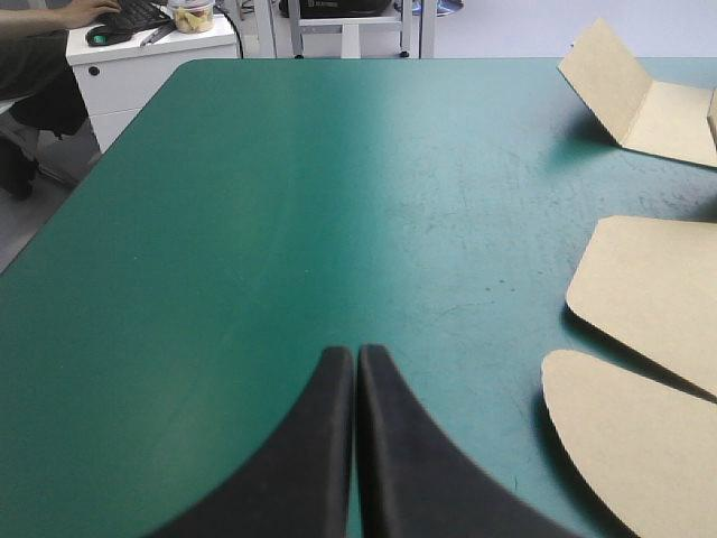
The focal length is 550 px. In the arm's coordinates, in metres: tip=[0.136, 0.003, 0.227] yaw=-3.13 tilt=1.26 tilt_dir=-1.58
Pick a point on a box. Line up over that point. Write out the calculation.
Box: at (650, 291)
Spot straight below the gripper: below the picture
Offset right in the picture ≈ 0.213 m
Offset up in the picture ≈ 0.205 m
Picture right, in the arm's axes = (cos(yaw), sin(yaw)) = (cos(-3.13), sin(-3.13)) = (-1.000, -0.012)
Picture up, in the arm's axes = (-sin(yaw), cos(yaw)) = (0.012, -1.000)
Move = offset right × picture right + offset up × picture up = 0.213 × (-1.000, -0.012) + 0.205 × (0.012, -1.000) = (-0.211, -0.208) m
Target = tip + move = (0.136, 0.003) + (-0.211, -0.208) = (-0.075, -0.205) m
Distance to move = √((-0.211)² + (-0.208)²) = 0.296 m
Lined up already (within 0.02 m)? 0.296 ≥ 0.02, so no
